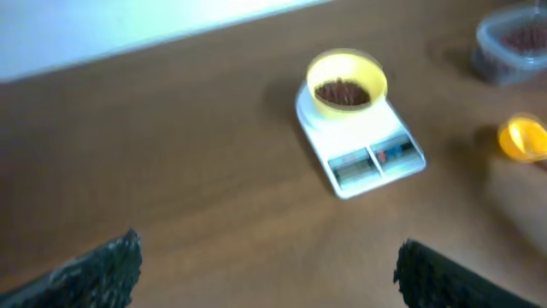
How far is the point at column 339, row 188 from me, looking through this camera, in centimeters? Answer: 40.5cm.
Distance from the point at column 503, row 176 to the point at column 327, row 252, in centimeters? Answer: 30.5cm.
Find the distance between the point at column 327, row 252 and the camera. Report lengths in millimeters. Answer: 375mm.
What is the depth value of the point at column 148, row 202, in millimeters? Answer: 418mm.
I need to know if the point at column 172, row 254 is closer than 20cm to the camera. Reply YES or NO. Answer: NO.
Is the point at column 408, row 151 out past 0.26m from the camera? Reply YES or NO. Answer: YES.
